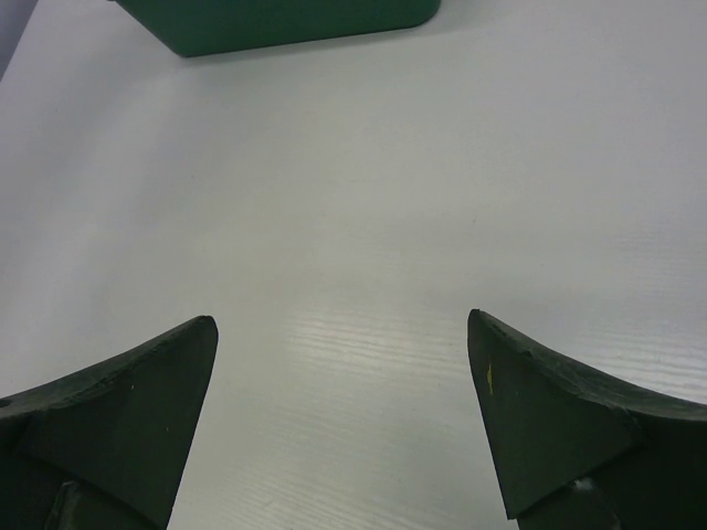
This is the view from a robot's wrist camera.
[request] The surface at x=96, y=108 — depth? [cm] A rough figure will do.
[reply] Maybe 48 centimeters.
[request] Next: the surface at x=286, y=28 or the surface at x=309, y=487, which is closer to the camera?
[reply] The surface at x=309, y=487.
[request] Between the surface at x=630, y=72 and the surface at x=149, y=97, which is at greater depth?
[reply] The more distant is the surface at x=149, y=97.
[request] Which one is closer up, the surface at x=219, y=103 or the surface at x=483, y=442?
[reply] It's the surface at x=483, y=442.
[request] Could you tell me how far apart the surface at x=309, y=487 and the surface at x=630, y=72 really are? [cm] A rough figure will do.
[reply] Around 33 centimeters, point to point.
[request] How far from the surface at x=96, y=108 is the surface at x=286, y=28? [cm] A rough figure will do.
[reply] Around 25 centimeters, point to point.
